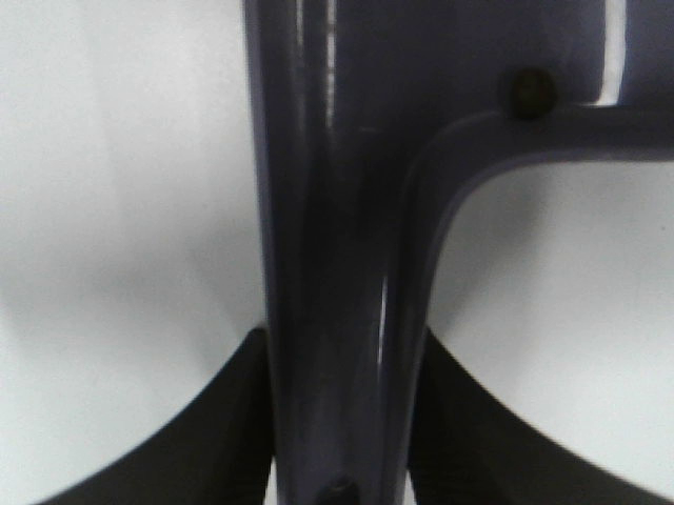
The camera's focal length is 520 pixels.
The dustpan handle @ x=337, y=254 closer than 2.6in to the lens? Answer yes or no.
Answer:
No.
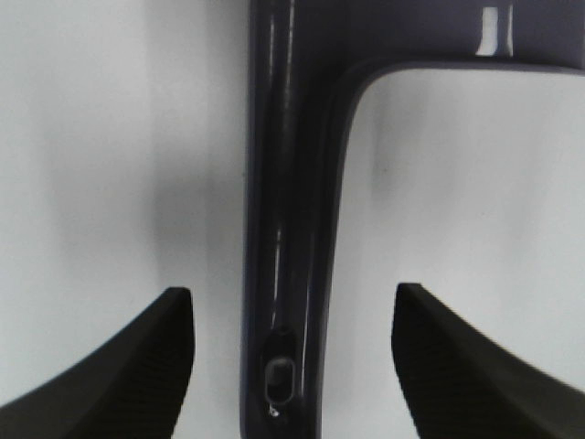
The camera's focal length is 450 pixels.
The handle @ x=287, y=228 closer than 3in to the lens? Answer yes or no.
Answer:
No.
